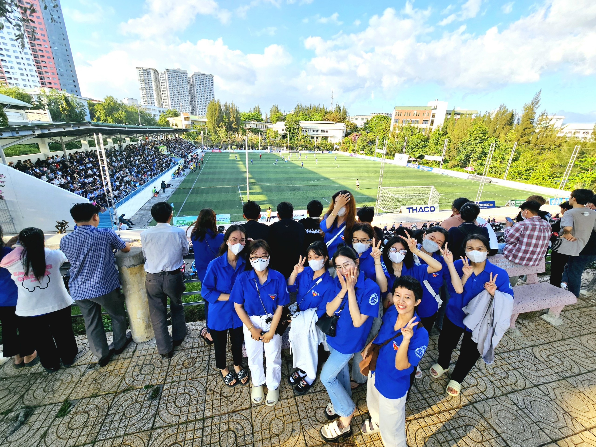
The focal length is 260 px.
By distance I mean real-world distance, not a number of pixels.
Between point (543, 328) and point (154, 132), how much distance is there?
28998mm

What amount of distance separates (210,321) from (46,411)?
5.62 feet

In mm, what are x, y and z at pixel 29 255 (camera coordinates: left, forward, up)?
(2623, 2576, -308)

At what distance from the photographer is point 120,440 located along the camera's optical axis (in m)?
2.31

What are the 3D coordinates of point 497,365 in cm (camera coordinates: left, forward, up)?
(-236, 312, -168)

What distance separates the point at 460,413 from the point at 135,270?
3.75m

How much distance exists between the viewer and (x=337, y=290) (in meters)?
2.39

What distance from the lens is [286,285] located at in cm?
256

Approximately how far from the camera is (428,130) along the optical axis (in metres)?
61.7

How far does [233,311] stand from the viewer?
8.94 feet

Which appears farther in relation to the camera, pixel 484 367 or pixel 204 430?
pixel 484 367

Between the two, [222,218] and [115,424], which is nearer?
[115,424]

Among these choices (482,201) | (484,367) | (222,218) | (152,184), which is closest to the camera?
(484,367)

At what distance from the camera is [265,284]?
2512mm

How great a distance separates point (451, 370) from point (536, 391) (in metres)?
0.79

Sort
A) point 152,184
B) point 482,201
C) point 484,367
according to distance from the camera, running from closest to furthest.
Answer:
point 484,367, point 482,201, point 152,184

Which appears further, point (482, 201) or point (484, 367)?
point (482, 201)

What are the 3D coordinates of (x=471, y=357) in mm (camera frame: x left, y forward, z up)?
(-1771, 2693, -1367)

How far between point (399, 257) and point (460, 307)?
930 millimetres

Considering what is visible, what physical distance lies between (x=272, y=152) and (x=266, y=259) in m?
63.4

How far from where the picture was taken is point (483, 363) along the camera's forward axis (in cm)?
314

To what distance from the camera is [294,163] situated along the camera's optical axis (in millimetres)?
44125

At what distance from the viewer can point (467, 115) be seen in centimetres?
5159
